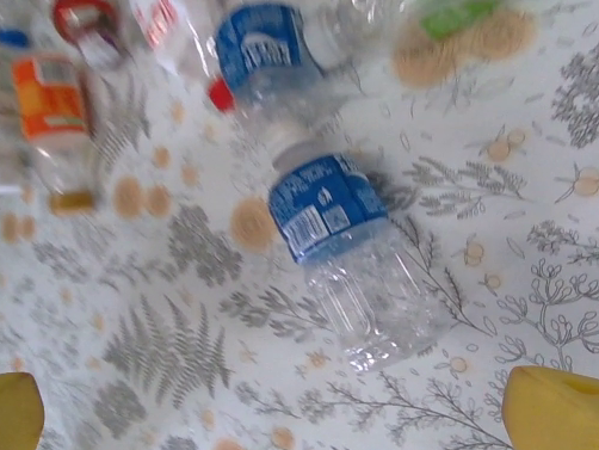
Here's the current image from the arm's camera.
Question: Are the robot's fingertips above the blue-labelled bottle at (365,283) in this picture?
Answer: Nope

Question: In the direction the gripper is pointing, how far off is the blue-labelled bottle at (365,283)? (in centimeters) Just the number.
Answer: 19.4

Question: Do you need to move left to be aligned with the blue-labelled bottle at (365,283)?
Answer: Nope

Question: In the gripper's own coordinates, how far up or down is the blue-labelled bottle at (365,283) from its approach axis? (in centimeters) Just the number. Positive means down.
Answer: 10.3

